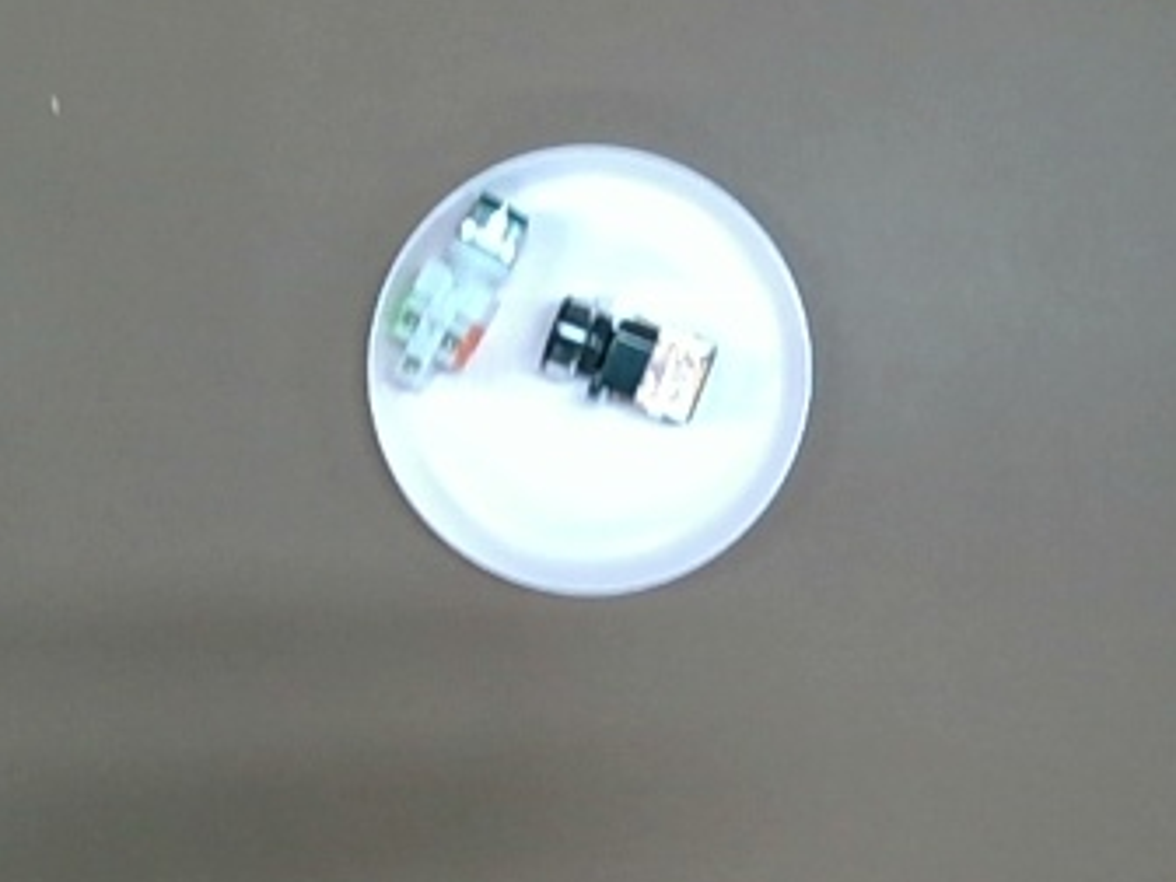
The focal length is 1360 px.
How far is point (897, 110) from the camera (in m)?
0.578
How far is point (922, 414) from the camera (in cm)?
58.9
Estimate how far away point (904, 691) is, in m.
0.598
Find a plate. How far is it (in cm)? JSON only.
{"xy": [554, 488], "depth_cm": 58.3}
